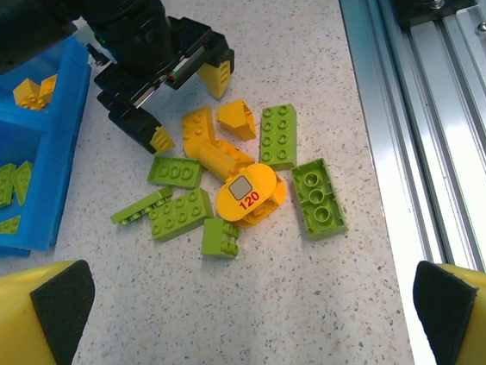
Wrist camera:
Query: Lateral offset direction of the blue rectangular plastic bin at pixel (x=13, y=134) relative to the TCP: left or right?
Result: Going by the photo, left.
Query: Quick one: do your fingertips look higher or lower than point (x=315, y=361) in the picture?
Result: The fingertips are higher in the picture.
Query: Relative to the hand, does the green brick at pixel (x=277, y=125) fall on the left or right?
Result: Hmm, right.
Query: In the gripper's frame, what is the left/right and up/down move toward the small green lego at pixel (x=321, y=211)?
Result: Move the gripper 2.3in right and 3.9in down.
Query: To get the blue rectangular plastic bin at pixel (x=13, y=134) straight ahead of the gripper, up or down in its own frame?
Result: It's down in the gripper's frame.
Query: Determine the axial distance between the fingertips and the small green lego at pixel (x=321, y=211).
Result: 6.6in.
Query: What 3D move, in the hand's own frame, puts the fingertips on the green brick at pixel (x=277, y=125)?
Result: You'd move 0.9in right, 2.0in down and 9.6in forward.
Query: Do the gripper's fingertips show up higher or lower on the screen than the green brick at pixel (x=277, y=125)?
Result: The gripper's fingertips are lower in the shot.
